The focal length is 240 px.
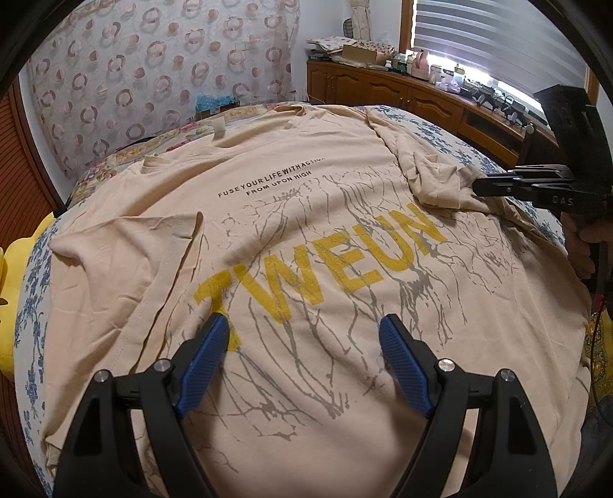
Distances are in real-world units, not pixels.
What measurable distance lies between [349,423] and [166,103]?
2.100 metres

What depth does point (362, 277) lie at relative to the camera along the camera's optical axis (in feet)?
0.453

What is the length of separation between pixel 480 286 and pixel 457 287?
0.022 metres

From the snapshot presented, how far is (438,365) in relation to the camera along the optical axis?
68 mm

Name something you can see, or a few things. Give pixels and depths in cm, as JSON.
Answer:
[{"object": "beige T-shirt", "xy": [307, 230], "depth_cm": 16.2}, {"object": "wooden cabinet", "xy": [401, 95], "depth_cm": 114.3}, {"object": "folded sleeve", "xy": [421, 179], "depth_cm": 19.3}]

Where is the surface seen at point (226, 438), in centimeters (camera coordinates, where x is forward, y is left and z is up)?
(8.1, 3.7, -8.6)

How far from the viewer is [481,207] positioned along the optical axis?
17.6cm

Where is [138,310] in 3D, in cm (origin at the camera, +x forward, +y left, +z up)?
(11.8, 10.3, -3.5)

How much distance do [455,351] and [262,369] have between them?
10.6 cm

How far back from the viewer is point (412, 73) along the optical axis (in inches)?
46.18

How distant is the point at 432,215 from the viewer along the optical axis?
176 mm

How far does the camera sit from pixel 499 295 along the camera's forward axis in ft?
0.410

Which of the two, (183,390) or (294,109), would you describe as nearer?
(183,390)

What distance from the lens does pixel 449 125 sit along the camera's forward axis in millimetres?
976

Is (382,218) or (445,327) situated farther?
(382,218)

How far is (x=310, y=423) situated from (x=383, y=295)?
80 mm

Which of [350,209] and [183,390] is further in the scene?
[350,209]

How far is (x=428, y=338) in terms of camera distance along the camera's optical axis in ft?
0.367
